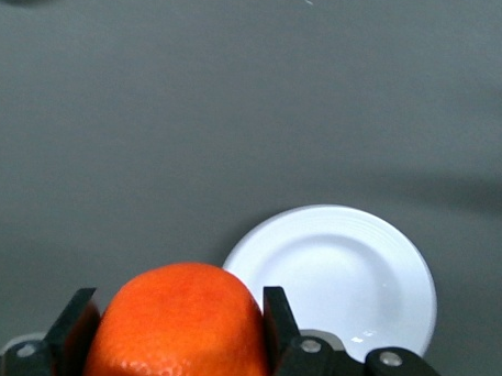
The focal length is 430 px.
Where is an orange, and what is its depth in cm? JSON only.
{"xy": [177, 354], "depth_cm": 11.8}
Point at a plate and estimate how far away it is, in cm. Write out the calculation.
Position in the image: (355, 280)
Opposite edges: (257, 227), (434, 325)
Span in pixels = √((434 - 257)² + (325 - 227)²) = 202 px
Real span ≈ 20.7 cm
Depth = focal length × real span / span in pixels = 430 × 20.7 / 202 = 44.1 cm
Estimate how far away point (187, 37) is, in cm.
43.6
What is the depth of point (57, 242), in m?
0.47
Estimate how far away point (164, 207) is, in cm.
46.0
